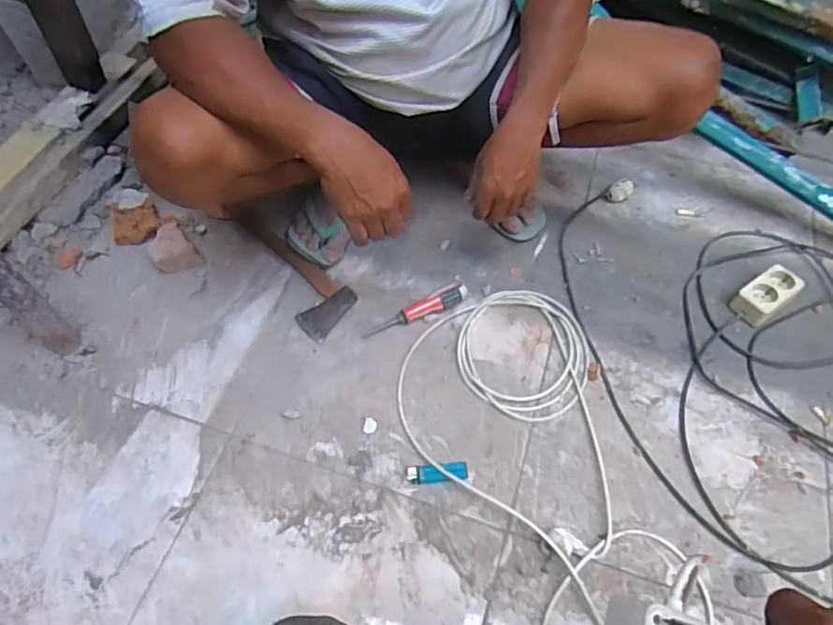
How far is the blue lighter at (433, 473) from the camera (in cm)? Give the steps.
Edges: (406, 476), (468, 471)
True span parallel to the image plane ≈ 8.3 cm
Apparent span = √((468 − 406)² + (476 − 471)²) = 62 px
Focal length ≈ 570 px
Distance from the camera = focal length × true span / apparent span = 570 × 8.3 / 62 = 76.3 cm
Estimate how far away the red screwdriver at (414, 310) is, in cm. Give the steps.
Edges: (362, 338), (466, 286)
True span parallel to the image plane ≈ 18.2 cm
Apparent span = √((466 − 362)² + (338 − 286)²) = 116 px
Distance from the camera = focal length × true span / apparent span = 570 × 18.2 / 116 = 89.4 cm
